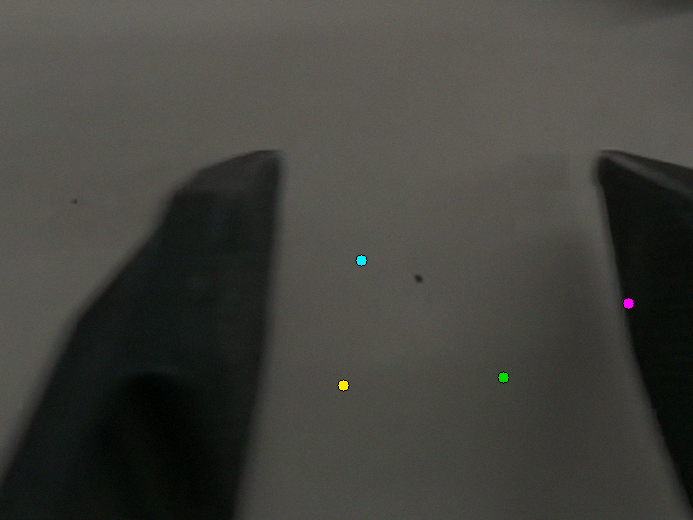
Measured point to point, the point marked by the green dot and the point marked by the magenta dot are two centimetres apart.
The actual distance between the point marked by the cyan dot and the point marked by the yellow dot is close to two centimetres.
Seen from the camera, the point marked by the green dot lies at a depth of nine centimetres.
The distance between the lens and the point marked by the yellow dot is nine centimetres.
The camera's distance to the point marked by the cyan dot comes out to ten centimetres.
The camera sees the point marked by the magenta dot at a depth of nine centimetres.
